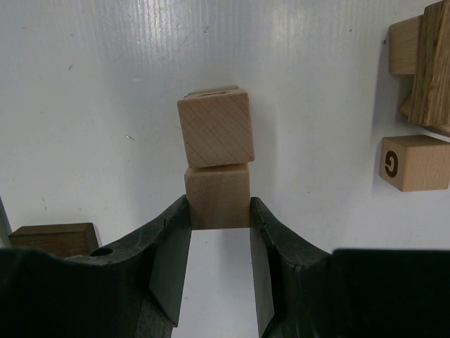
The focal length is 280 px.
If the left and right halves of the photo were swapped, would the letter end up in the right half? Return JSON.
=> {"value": "no"}
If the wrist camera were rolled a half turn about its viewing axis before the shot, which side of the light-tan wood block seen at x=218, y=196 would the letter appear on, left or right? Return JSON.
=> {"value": "left"}
